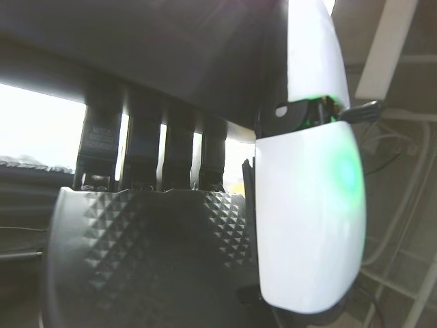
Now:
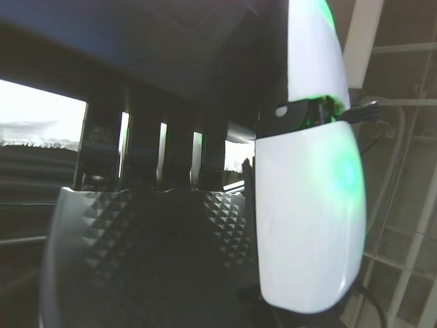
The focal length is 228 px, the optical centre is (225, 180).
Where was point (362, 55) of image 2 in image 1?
[387, 63]
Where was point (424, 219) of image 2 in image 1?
out of view
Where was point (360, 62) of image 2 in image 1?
[385, 71]
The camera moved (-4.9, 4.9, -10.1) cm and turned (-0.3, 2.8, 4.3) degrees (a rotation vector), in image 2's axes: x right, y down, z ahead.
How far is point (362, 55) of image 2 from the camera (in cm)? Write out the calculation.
Same point in image 1: (387, 63)
Lens distortion: too large to triangulate
Depth ≈ 153.9 cm
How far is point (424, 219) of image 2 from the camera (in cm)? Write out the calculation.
Same point in image 1: out of view, so can't triangulate
Depth ≈ 172.6 cm
